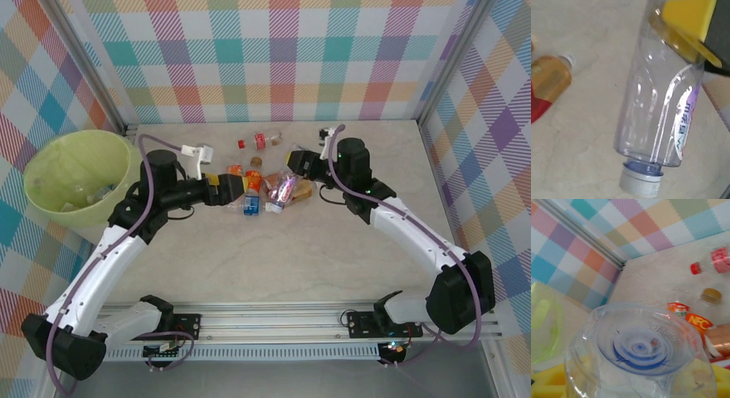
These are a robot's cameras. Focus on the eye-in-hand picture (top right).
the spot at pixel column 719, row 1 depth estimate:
19.1 centimeters
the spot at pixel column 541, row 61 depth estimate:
40.8 centimeters
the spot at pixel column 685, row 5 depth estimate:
19.8 centimeters
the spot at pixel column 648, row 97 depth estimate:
21.0 centimeters
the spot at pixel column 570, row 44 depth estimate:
54.1 centimeters
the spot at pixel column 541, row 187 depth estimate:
38.7 centimeters
